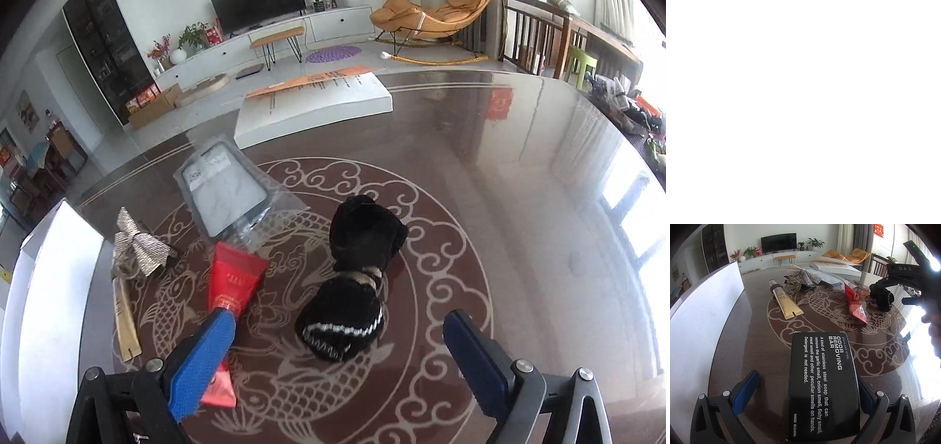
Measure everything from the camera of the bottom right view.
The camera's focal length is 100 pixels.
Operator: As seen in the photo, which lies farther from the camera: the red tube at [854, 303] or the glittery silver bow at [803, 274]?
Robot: the glittery silver bow
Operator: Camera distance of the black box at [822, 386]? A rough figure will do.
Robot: approx. 7 cm
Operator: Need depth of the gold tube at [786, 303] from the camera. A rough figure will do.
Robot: approx. 18 cm
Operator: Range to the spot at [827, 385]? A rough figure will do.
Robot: approx. 7 cm
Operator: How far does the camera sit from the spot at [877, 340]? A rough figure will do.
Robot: approx. 14 cm
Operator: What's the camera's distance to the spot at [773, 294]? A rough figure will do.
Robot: approx. 20 cm
